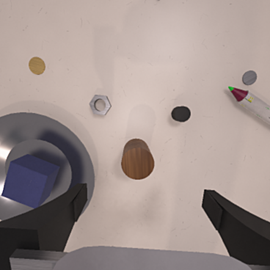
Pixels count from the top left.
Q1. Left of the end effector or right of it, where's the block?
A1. Left, judging by the image.

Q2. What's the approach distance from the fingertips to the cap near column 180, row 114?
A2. Estimated 10.4 cm.

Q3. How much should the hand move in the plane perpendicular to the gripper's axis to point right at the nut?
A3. That's 6.5 cm left and 7.5 cm up.

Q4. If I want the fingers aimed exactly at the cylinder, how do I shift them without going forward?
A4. Move the gripper 0.6 cm left and 1.3 cm up.

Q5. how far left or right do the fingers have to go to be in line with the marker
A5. Probably 15.6 cm right.

